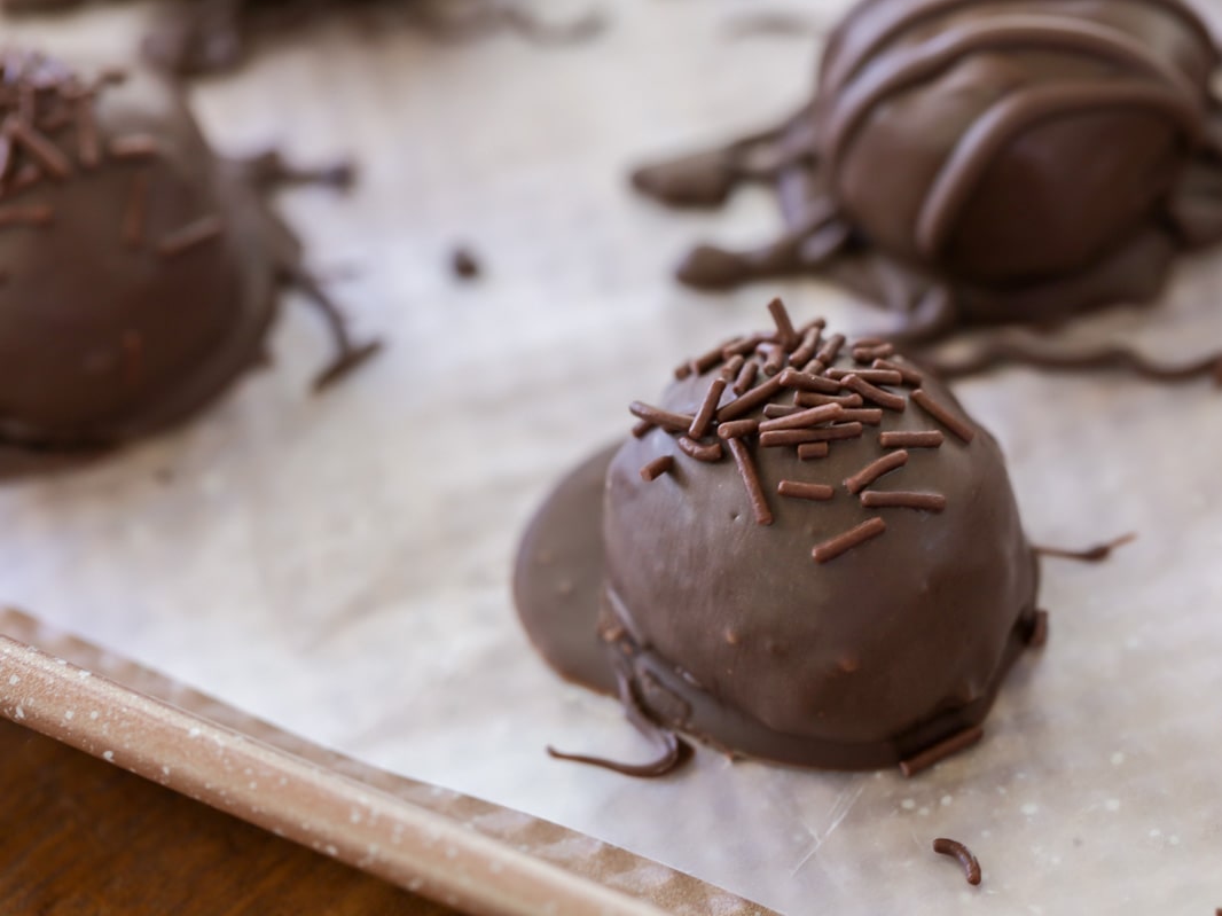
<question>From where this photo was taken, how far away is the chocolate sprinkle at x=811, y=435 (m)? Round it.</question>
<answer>0.15</answer>
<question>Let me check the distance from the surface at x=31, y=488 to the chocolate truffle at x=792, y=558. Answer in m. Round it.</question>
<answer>0.09</answer>
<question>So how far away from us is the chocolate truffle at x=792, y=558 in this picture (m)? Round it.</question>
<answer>0.15</answer>
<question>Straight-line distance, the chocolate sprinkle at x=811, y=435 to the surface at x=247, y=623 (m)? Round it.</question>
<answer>0.06</answer>
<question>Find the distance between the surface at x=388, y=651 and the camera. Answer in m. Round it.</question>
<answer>0.18</answer>
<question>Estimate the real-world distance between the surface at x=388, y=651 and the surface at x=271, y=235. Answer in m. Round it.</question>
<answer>0.06</answer>
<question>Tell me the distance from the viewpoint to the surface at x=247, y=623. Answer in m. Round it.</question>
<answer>0.19</answer>
